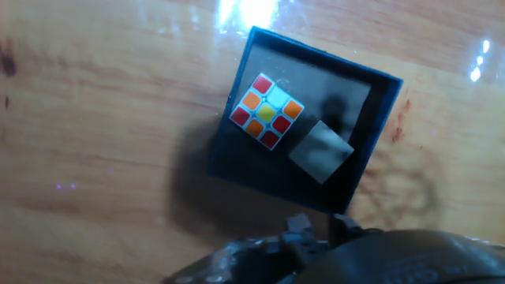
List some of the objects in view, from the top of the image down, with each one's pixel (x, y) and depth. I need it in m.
- blue open box: [356, 101], 0.408 m
- colorful puzzle cube: [266, 111], 0.348 m
- gray cube: [320, 153], 0.365 m

